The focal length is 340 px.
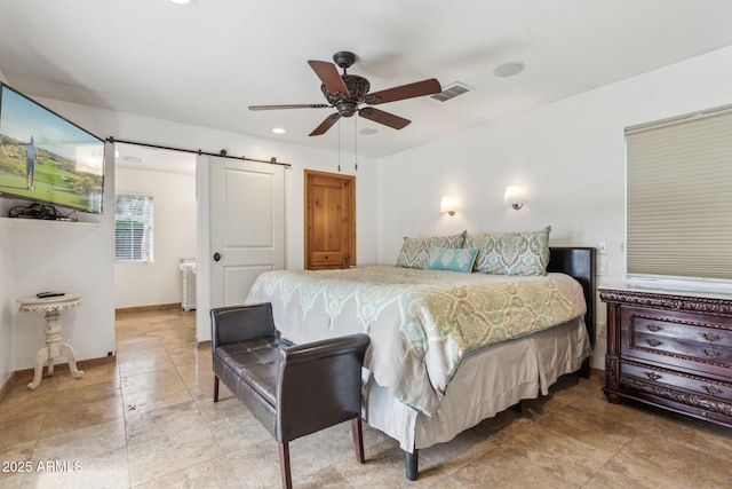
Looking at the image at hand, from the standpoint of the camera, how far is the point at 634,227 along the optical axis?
279 centimetres

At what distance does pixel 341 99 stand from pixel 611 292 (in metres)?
2.34

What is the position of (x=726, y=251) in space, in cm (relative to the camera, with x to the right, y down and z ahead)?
(254, 5, 238)

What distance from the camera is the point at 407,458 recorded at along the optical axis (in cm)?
165

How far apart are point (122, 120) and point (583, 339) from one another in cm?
485

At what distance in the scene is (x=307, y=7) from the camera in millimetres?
1958

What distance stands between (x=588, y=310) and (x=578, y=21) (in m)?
2.20

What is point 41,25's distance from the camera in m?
2.10

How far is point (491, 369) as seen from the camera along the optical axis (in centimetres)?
204

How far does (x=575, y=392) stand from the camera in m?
2.67

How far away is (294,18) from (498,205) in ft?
8.94

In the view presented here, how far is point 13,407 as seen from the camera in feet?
7.95

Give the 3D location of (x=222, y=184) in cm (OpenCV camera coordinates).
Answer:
(-170, -71, 402)

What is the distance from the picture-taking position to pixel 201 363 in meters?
3.34

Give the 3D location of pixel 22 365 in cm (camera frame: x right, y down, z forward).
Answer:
(-303, 107, 298)

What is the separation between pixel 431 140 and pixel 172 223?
4.69 m

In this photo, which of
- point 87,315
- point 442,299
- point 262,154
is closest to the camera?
point 442,299

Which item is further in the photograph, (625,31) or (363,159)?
(363,159)

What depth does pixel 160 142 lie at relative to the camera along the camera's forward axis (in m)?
3.71

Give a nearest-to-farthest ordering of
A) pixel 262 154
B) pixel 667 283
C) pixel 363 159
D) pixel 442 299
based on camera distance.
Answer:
1. pixel 442 299
2. pixel 667 283
3. pixel 262 154
4. pixel 363 159

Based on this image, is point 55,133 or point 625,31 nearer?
point 625,31

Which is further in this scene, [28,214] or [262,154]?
[262,154]

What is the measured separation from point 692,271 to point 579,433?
5.08 feet
